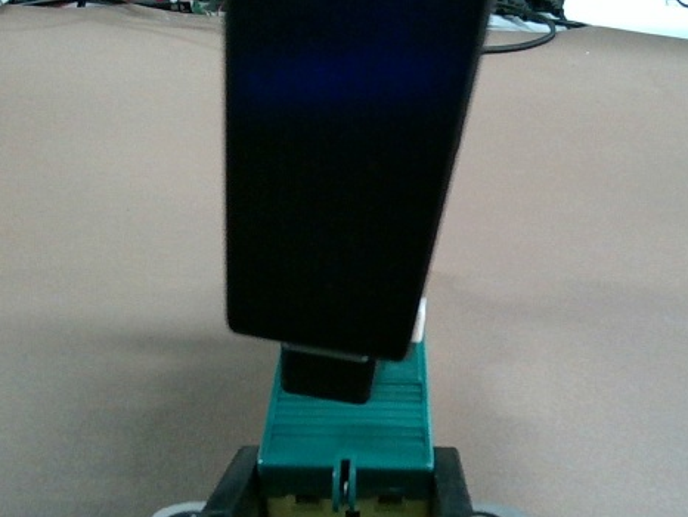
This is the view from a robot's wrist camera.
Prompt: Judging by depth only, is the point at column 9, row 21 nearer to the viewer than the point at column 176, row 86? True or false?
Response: false

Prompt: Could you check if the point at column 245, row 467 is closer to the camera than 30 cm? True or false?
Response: true

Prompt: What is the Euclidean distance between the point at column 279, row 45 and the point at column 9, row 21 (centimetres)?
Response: 59.4 cm

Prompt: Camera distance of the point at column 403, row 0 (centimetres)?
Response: 7.7 cm

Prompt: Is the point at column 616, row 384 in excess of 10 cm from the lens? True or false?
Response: true

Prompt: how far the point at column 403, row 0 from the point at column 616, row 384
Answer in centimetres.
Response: 16.5 cm

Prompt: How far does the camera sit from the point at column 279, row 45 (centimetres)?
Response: 8.3 cm

